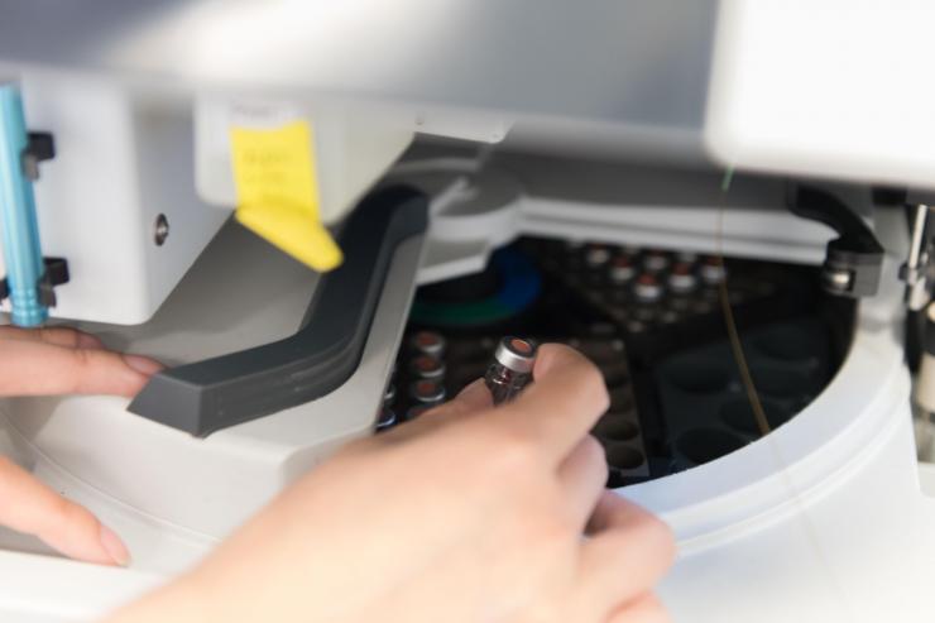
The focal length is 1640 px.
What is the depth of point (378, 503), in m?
0.45
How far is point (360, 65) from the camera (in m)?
0.44
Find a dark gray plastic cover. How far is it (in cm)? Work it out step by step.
Location: (306, 348)
Opposite edges: (180, 429), (427, 209)
Apparent span = √((427 - 180)² + (429 - 209)²) = 331 px
Real span ≈ 11.4 cm
Depth = focal length · real span / apparent span = 1640 · 11.4 / 331 = 56.5 cm
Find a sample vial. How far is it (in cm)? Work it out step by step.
Location: (511, 368)
Opposite edges: (494, 403), (524, 339)
Apparent span = √((524 - 494)² + (403 - 339)²) = 71 px
Real span ≈ 2.3 cm
Depth = focal length · real span / apparent span = 1640 · 2.3 / 71 = 53.1 cm
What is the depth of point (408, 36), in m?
0.44
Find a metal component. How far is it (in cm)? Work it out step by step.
Location: (844, 247)
Opposite edges: (808, 187), (872, 295)
Apparent span = √((872 - 808)² + (295 - 187)²) = 126 px
Real span ≈ 4.9 cm
Depth = focal length · real span / apparent span = 1640 · 4.9 / 126 = 63.8 cm
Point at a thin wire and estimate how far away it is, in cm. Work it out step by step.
Location: (730, 316)
Opposite edges: (728, 169), (763, 435)
Apparent span = √((763 - 728)² + (435 - 169)²) = 268 px
Real span ≈ 11.0 cm
Depth = focal length · real span / apparent span = 1640 · 11.0 / 268 = 67.3 cm
